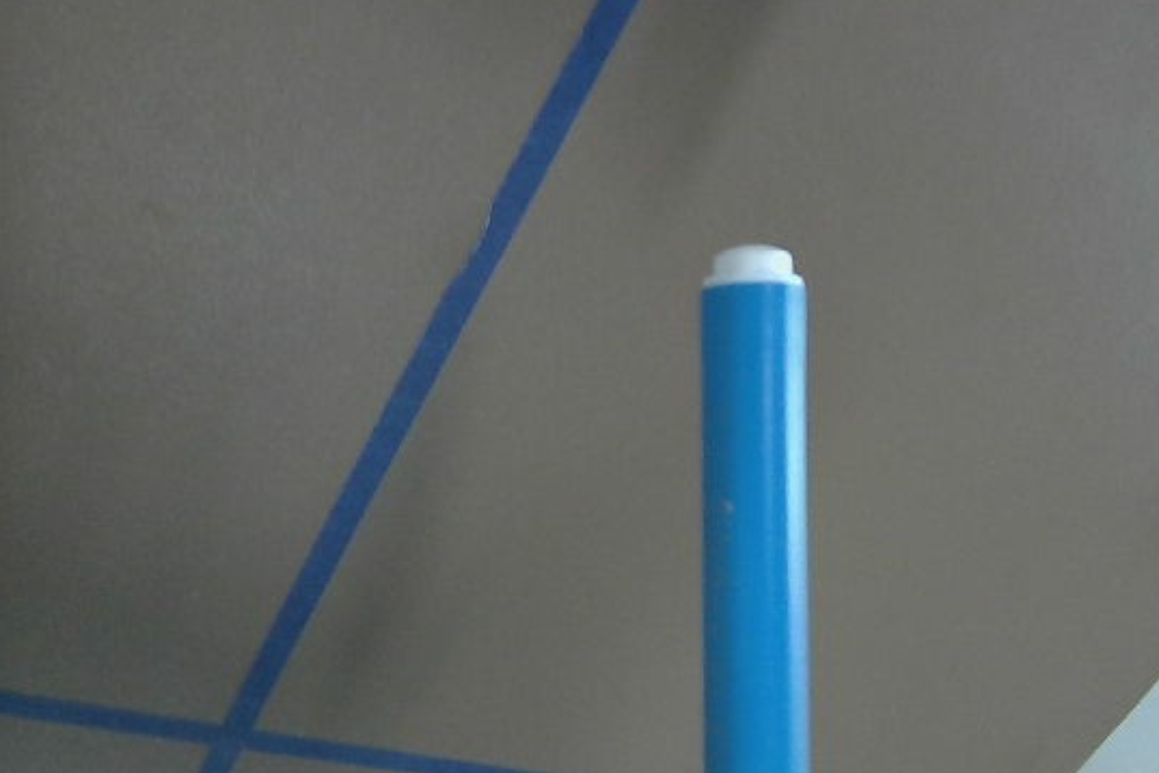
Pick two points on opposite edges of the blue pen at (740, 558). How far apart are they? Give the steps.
Physical span ≈ 1.3 cm
Edge pixels: (703, 559), (805, 558)
Span in the image = √((805 − 703)² + (559 − 558)²) = 102 px
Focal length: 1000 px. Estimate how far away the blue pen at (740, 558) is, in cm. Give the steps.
Distance = focal length × physical span / span in the image = 1000 × 1.3 / 102 = 12.7 cm
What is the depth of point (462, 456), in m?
0.32
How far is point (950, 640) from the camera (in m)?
0.43
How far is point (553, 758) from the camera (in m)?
0.40
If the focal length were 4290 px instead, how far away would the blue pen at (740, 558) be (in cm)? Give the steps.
Distance = focal length × physical span / span in the image = 4290 × 1.3 / 102 = 54.7 cm
